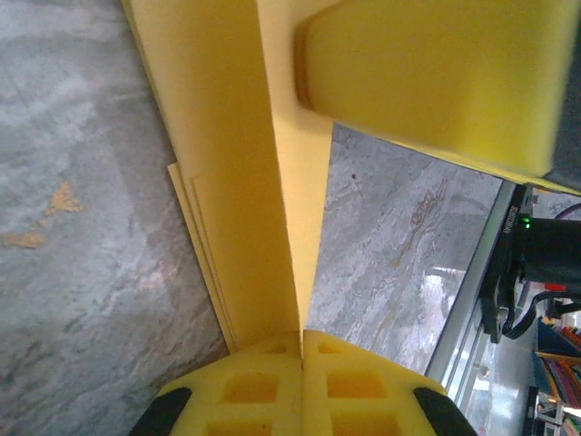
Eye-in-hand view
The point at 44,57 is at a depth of 5.2 cm.
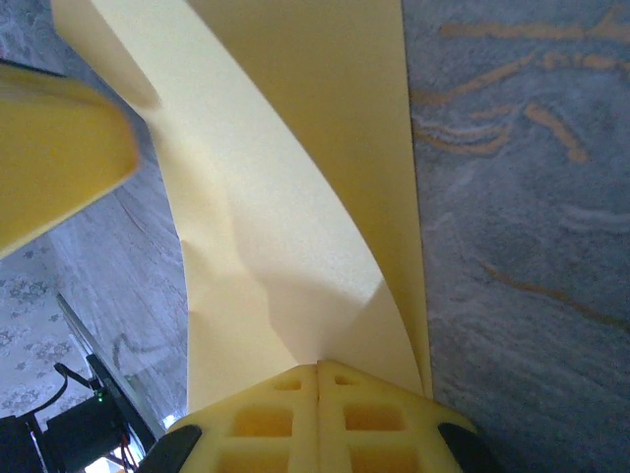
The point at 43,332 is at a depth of 63.1 cm.
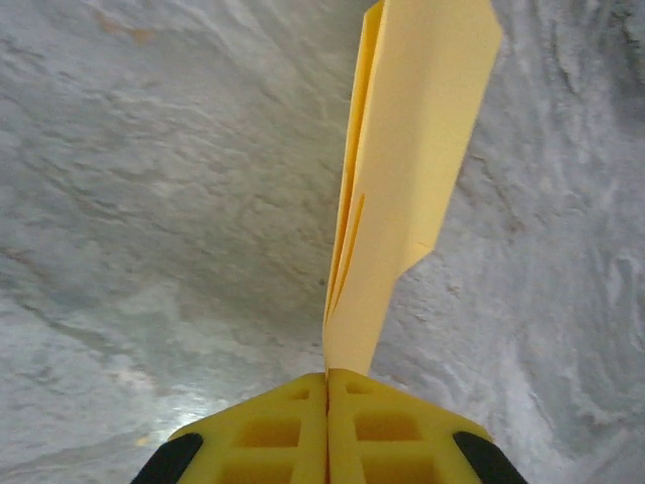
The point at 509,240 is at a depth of 19.7 cm.
